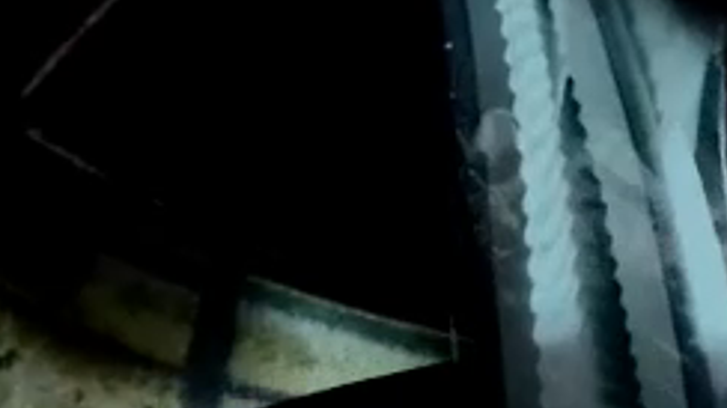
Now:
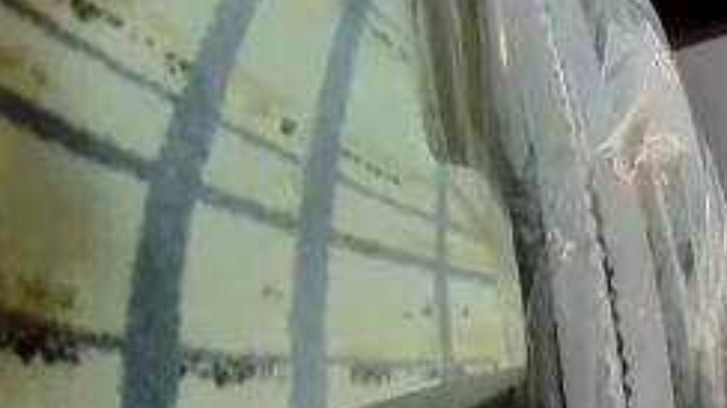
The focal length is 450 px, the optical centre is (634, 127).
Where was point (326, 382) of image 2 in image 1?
out of view
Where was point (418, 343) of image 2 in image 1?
out of view
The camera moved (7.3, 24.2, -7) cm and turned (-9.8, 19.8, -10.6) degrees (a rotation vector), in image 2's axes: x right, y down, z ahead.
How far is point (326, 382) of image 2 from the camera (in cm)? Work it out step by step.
Match in image 1: out of view, so can't triangulate
Estimated depth ~ 20.2 cm
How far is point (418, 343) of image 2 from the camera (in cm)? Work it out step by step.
Match in image 1: out of view, so can't triangulate
Estimated depth ~ 28.6 cm
